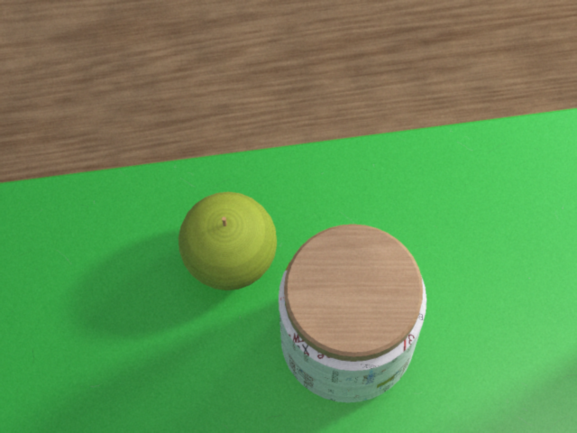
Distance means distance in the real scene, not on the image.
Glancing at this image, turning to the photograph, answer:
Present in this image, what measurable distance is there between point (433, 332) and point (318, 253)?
0.132m

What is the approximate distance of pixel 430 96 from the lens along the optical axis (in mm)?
1868

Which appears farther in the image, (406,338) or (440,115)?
(440,115)

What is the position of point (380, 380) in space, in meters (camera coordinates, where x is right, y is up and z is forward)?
(0.055, -0.099, 0.726)

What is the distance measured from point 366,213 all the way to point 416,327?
0.141 metres

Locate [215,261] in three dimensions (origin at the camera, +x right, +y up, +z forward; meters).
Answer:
(-0.046, -0.028, 0.753)

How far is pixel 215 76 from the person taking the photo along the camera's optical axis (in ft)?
6.186

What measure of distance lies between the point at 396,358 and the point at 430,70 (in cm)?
124.0

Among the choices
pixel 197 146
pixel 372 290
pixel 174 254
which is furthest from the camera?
pixel 197 146

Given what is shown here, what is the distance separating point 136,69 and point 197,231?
1175 mm

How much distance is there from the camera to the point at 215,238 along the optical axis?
29.59 inches

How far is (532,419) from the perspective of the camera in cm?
76.5

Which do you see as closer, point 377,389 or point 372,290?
point 372,290

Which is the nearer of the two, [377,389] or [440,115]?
[377,389]

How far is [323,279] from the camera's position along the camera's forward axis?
68.9 centimetres

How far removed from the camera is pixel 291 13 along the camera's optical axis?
1.926 metres

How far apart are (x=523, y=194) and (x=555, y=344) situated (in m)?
0.107

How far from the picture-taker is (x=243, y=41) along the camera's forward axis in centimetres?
190.8

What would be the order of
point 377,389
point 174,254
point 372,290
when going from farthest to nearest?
1. point 174,254
2. point 377,389
3. point 372,290

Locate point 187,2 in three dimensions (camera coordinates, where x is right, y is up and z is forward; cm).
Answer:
(-16.3, 34.5, 193.6)

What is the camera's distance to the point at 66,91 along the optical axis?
6.163ft

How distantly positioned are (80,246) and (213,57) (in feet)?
3.673

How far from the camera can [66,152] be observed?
1840 millimetres
